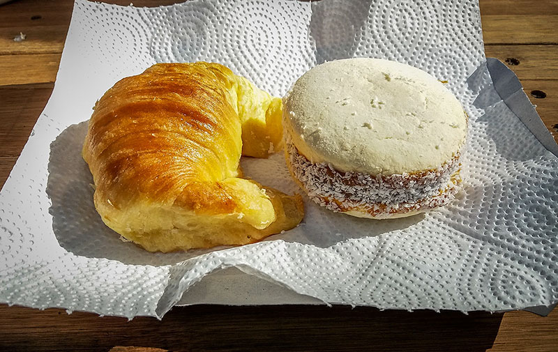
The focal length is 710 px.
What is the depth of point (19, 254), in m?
0.257
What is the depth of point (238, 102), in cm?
31.5
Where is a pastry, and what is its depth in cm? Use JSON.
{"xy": [185, 158], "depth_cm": 27.0}
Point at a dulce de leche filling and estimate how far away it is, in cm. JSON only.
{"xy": [374, 187], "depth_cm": 27.3}
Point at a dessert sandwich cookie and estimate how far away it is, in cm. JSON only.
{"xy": [374, 137], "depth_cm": 27.4}
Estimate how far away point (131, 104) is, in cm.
28.1
